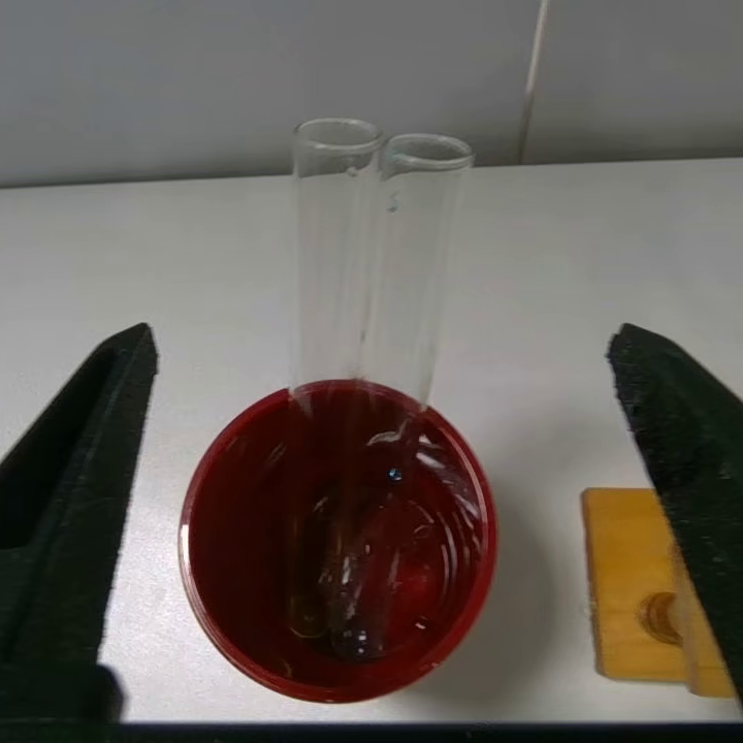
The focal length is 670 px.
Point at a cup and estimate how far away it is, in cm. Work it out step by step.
Pixel: (233, 620)
Endpoints: (337, 380), (337, 701)
Apparent size = 701 − 380 = 321 px
Real size ≈ 8.1 cm
Distance from the camera = focal length × real size / apparent size = 670 × 8.1 / 321 = 16.9 cm
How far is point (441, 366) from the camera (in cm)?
28.5
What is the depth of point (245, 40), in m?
0.270
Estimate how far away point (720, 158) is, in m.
0.317
